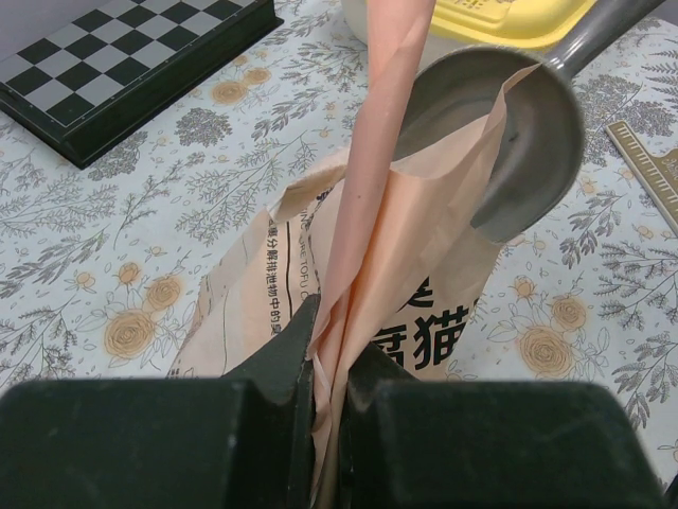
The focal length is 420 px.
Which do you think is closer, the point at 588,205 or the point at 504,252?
the point at 504,252

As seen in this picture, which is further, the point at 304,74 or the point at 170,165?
the point at 304,74

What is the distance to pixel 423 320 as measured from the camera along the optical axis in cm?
17.0

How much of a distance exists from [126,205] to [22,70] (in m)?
0.203

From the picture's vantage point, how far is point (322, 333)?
88mm

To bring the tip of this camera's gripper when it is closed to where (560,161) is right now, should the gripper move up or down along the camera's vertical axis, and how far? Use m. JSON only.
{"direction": "up", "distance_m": 0.057}

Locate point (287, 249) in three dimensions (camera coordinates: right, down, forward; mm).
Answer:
(-18, -4, 173)

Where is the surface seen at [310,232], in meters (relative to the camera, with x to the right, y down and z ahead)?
(-0.007, -0.010, 0.157)

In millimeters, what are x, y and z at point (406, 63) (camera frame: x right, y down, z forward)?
(14, -37, 78)

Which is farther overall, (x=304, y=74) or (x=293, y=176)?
(x=304, y=74)

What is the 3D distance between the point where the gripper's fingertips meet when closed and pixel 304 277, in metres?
0.020

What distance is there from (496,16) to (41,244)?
46.3 centimetres

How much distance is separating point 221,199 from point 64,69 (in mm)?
234

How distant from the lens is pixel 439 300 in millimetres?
169

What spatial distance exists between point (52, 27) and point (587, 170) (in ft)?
2.046

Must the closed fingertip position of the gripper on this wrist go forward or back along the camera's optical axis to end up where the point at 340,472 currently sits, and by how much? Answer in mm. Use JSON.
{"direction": "back", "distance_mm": 60}

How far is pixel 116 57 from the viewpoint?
444 millimetres

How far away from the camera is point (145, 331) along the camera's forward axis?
0.330m

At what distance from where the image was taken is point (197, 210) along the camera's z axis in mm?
388

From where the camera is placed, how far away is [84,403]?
1.29 inches

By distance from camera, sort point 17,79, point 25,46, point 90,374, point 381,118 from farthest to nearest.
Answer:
1. point 25,46
2. point 17,79
3. point 90,374
4. point 381,118

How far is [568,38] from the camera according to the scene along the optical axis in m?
0.153

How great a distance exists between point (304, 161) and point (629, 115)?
0.359m

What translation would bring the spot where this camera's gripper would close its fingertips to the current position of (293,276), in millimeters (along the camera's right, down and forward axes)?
(-13, -11, 17)

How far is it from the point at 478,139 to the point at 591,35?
0.088m

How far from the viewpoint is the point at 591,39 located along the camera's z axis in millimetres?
148

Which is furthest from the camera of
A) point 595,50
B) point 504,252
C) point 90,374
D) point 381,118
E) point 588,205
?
point 588,205
